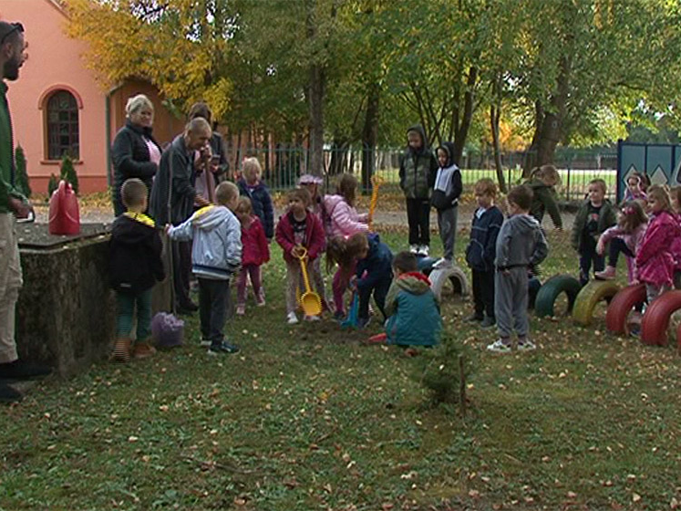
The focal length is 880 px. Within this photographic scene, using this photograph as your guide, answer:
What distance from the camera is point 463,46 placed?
71.9 feet

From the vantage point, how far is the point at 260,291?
957cm

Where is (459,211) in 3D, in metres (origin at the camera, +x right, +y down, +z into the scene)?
(3.41, -1.26, 24.96)

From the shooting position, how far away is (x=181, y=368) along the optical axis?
671 cm

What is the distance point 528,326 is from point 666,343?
1.23 meters

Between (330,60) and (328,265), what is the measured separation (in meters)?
17.5

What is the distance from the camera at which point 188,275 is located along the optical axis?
9.09 m

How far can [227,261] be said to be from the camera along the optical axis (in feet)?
23.1

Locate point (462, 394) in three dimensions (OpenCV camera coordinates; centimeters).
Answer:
(75, 85, 536)

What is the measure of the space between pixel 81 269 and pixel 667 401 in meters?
4.27

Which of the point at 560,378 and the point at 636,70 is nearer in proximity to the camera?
the point at 560,378

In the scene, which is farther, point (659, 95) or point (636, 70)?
point (659, 95)

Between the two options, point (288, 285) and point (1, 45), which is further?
point (288, 285)

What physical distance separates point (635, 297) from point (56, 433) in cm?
567

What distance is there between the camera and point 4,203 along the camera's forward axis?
5.39m

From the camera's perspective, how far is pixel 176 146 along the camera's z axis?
810 cm

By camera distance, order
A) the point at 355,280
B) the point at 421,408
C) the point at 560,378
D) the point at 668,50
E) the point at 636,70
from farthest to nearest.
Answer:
the point at 636,70 → the point at 668,50 → the point at 355,280 → the point at 560,378 → the point at 421,408

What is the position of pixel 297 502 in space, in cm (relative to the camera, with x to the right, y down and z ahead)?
(-21, 119, 422)

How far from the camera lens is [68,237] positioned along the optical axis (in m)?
6.89

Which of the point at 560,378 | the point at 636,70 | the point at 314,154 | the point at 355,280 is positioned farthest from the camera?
the point at 314,154

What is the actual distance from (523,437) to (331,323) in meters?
3.69

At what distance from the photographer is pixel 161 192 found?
8.08m

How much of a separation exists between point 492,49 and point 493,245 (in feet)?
44.9
